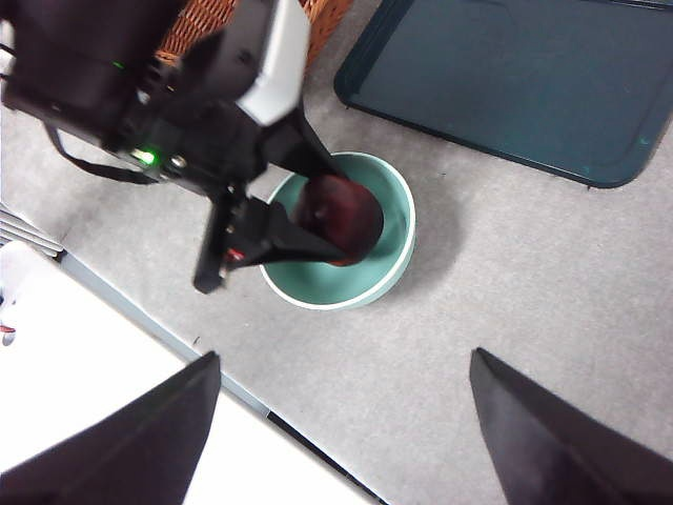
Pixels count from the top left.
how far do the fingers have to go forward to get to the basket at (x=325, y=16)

386 millimetres

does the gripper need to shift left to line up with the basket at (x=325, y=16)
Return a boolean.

true

